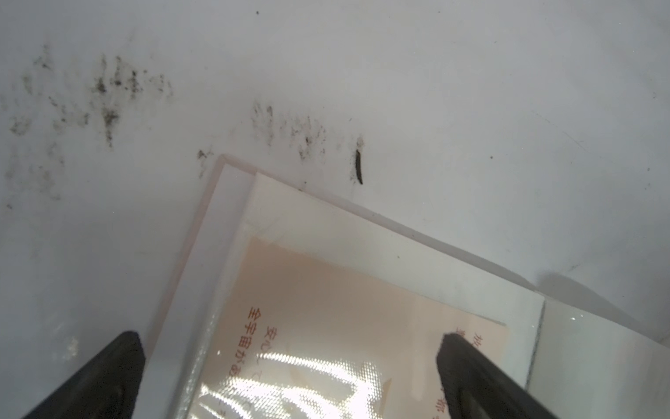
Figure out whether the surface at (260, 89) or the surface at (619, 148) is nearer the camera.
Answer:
surface at (260, 89)
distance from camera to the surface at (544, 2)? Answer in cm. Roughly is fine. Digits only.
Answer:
19
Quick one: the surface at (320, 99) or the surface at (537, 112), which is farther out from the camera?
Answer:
surface at (537, 112)
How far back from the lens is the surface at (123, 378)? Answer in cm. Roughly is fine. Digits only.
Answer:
8
